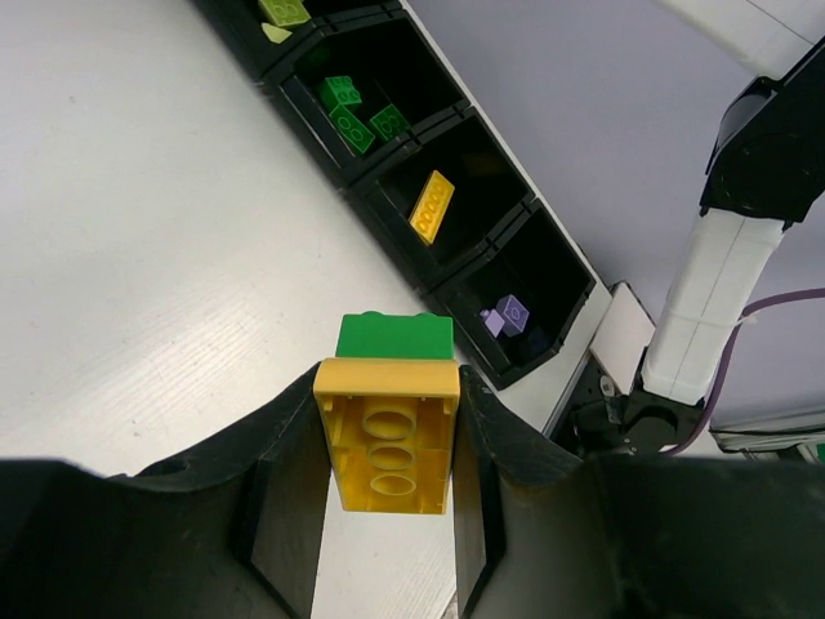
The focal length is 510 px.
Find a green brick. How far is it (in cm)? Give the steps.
Location: (396, 335)
Edges: (340, 334), (453, 336)
Size in the image = √((453 − 340)² + (336 − 334)²) = 113 px
True size ≈ 3.0 cm
Depth = focal length × true size / size in the image = 510 × 3.0 / 113 = 13.5 cm
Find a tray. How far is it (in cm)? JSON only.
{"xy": [388, 237], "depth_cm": 46.3}
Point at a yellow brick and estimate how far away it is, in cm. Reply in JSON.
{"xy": [388, 445], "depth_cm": 13.0}
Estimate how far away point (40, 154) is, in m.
0.331
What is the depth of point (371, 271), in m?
0.473
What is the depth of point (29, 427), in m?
0.280
